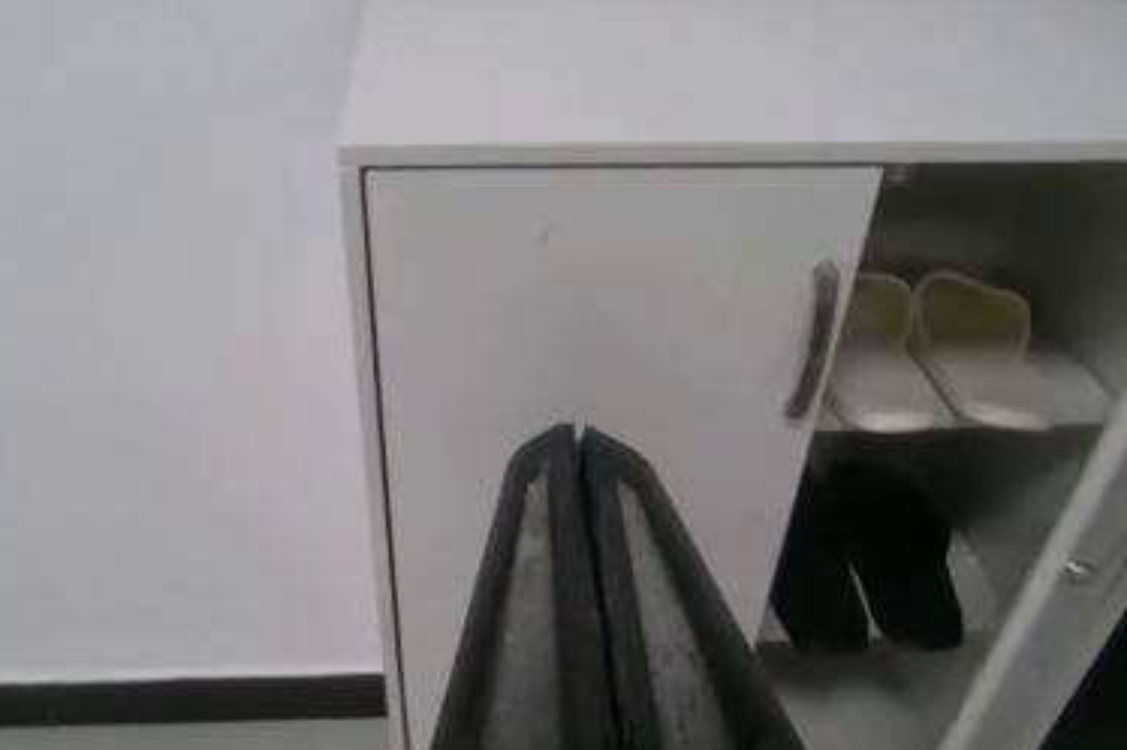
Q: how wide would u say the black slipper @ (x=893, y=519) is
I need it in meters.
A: 0.089 m
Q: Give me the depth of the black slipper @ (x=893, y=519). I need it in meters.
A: 0.870 m
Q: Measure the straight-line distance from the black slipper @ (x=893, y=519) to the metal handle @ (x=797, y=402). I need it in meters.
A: 0.367 m
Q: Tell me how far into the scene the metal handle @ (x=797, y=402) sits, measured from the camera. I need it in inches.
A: 22.0 in
